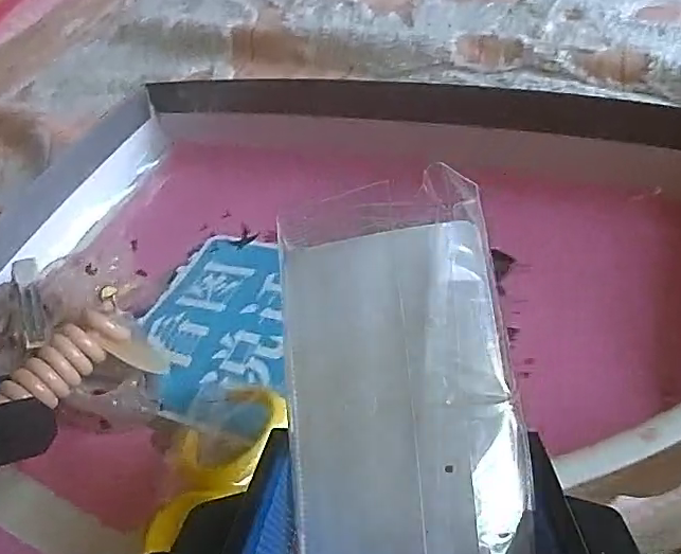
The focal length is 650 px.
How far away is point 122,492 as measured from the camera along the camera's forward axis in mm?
192

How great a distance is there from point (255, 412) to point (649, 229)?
0.497 feet

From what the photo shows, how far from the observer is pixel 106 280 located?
234 millimetres

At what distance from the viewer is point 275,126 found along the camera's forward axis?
30.0 cm

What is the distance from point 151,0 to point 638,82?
451 millimetres

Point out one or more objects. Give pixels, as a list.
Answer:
- clear plastic sleeve (404,429)

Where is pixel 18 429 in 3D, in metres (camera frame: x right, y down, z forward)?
(-0.098, 0.045, 0.175)

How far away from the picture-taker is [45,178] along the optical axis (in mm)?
281

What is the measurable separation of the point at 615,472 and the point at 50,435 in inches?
6.36

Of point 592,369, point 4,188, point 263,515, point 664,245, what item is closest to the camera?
point 263,515

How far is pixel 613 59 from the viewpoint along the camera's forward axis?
29.5 centimetres

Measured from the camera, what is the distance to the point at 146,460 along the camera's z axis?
0.198 meters

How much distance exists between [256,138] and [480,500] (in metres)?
0.233

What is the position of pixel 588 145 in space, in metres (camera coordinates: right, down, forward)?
(0.094, -0.051, 0.234)

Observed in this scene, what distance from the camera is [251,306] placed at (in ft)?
0.767

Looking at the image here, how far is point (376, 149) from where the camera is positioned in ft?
0.916

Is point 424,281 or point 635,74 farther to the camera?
point 635,74

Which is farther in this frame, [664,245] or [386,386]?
[664,245]
